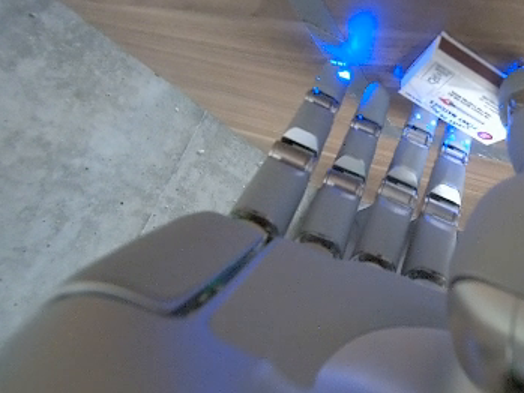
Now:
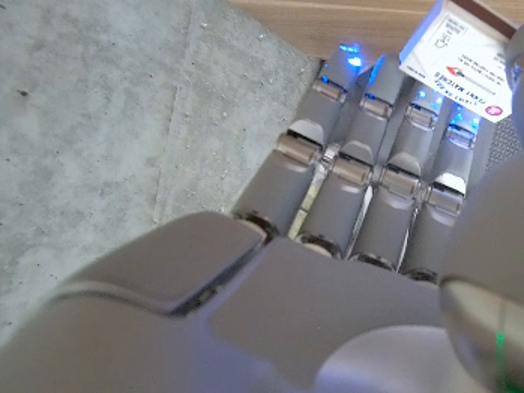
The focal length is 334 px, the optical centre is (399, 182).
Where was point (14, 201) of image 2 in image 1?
out of view
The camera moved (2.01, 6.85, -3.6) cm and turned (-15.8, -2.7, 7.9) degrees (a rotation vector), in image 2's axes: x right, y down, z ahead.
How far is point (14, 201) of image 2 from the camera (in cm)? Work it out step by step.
Match in image 1: out of view, so can't triangulate
Estimated depth: about 27.4 cm
